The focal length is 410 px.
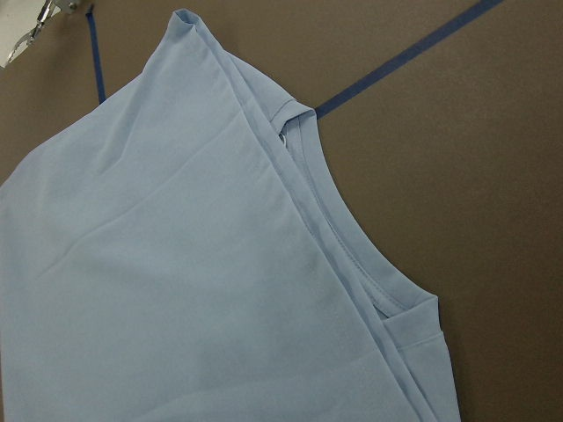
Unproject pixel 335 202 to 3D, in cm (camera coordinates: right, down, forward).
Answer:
(3.6, -0.5, 27.8)

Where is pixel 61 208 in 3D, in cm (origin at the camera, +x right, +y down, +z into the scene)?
(-23.1, -0.1, 42.4)

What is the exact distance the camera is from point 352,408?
0.230 metres

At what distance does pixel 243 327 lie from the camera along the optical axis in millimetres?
279

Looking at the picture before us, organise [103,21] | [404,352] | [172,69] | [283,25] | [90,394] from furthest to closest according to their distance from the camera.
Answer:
[103,21], [172,69], [283,25], [90,394], [404,352]

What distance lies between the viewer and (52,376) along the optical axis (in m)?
0.351

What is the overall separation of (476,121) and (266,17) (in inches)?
8.60

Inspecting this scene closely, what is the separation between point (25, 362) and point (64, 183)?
181 mm

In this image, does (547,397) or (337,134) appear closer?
(547,397)

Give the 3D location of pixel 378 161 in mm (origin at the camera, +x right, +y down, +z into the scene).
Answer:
(65, -33, 273)

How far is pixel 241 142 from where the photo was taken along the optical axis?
1.083 ft

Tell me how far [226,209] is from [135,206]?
0.344 feet

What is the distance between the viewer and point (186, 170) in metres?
0.354

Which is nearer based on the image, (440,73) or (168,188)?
(440,73)

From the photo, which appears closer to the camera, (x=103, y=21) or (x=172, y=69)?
(x=172, y=69)

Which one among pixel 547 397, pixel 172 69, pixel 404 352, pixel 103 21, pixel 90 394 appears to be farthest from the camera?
pixel 103 21

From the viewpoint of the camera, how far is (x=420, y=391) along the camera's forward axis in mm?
216

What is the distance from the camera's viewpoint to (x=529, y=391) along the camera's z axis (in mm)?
197

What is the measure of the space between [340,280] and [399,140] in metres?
0.101

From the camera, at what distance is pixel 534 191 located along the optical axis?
22.3 centimetres

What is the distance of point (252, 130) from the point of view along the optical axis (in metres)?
0.329

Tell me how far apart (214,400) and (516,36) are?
30.6cm

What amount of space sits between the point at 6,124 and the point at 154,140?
0.999 ft
